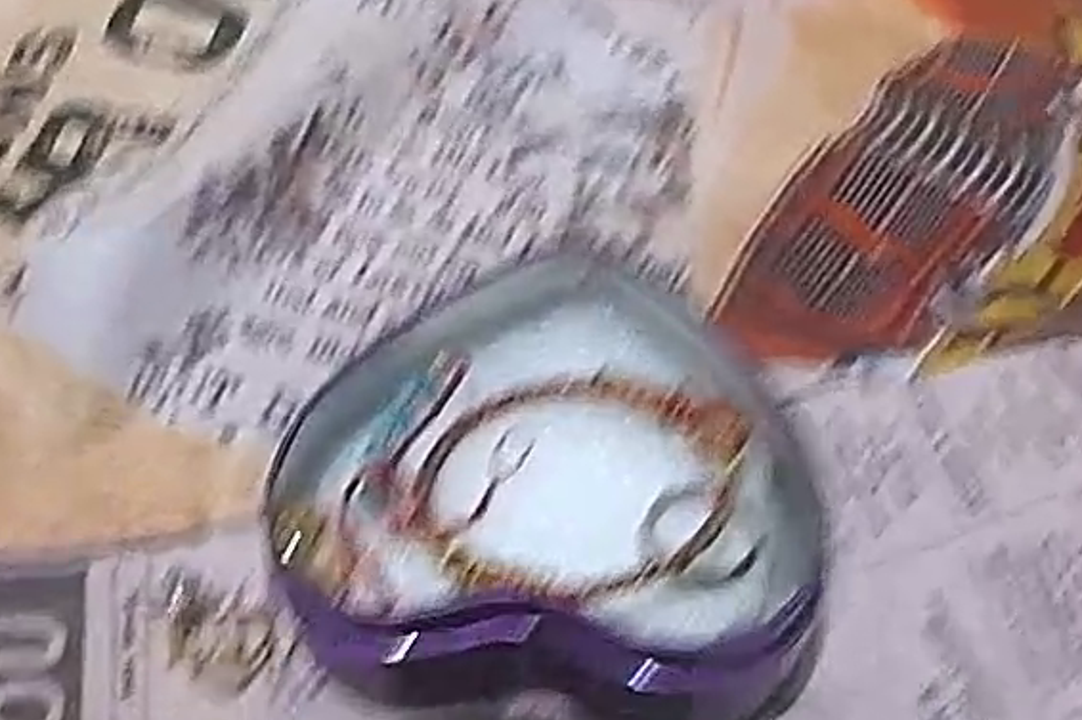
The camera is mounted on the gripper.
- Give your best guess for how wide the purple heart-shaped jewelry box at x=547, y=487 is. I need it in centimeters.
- My estimate is 9.9 centimeters.
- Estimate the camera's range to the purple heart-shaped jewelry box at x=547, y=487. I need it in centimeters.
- About 22.0 centimeters from the camera.
